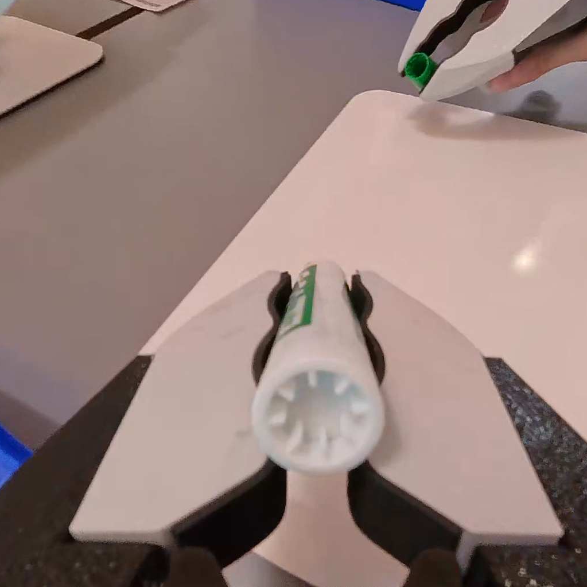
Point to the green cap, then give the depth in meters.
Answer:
(418, 67), 0.297 meters

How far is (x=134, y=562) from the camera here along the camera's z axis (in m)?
0.059

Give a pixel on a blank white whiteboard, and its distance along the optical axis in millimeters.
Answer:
(512, 241), 253 millimeters

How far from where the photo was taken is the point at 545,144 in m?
0.306

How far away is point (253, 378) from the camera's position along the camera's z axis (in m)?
0.087

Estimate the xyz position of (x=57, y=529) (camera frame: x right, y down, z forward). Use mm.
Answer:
(-32, 32, 63)

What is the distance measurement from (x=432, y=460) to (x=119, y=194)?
0.924ft

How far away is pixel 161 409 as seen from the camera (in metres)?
0.082

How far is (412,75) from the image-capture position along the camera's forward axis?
0.296m

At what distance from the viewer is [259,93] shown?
37.5cm

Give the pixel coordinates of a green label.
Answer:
(300,302)

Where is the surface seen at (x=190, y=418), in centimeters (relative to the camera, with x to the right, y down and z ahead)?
(-1.7, 2.2, 7.9)

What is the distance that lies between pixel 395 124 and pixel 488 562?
319 mm

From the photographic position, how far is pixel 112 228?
28.3 centimetres

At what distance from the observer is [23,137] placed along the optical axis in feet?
1.157
